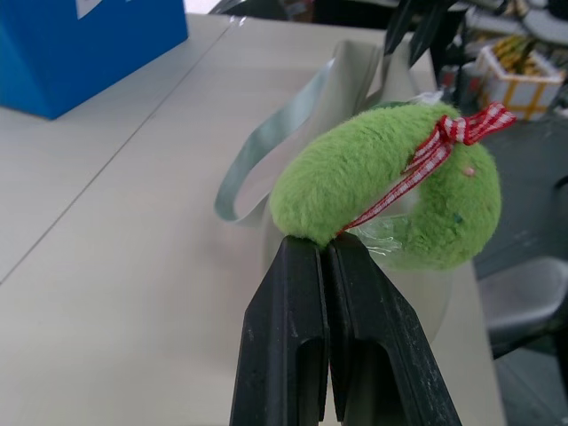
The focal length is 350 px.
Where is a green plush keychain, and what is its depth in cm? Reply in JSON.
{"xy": [326, 194], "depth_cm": 8.0}
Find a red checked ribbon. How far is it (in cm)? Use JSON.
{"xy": [466, 130], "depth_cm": 8.0}
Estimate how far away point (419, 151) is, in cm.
8.3
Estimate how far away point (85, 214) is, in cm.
33.2
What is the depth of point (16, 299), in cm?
26.6
